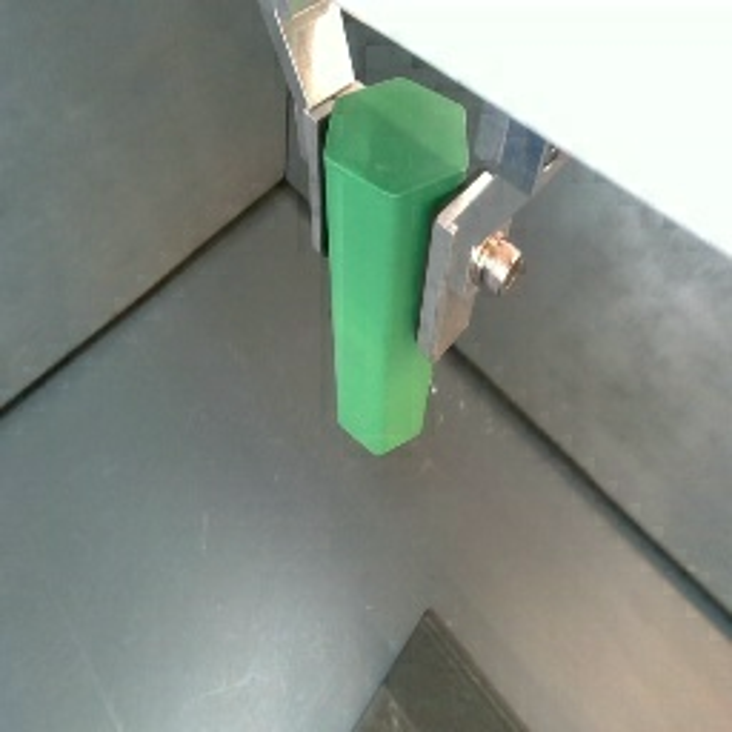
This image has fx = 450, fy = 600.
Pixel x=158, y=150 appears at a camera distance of 315mm.
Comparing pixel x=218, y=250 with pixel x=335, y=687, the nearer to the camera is pixel x=335, y=687.
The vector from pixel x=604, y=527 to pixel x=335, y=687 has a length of 171mm.
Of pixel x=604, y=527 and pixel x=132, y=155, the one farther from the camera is pixel x=132, y=155.
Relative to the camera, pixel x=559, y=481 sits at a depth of 277mm.
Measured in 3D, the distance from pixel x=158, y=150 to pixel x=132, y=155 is 17mm.
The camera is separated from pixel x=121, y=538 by 255mm.
